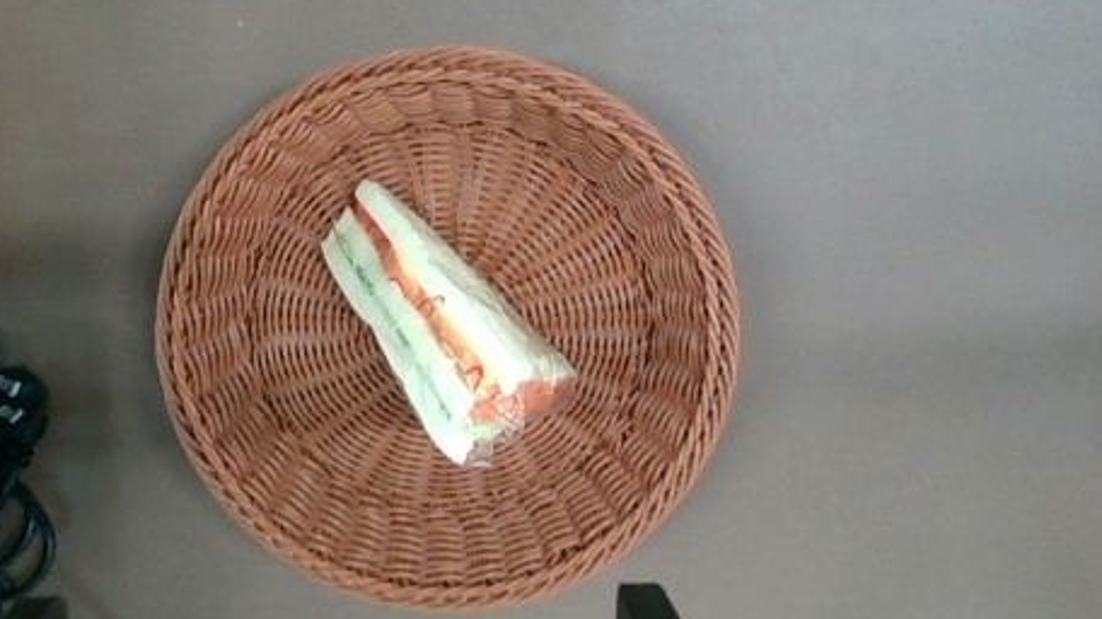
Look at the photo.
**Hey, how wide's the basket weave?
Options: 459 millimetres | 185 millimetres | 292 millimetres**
292 millimetres

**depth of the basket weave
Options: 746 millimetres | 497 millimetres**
497 millimetres

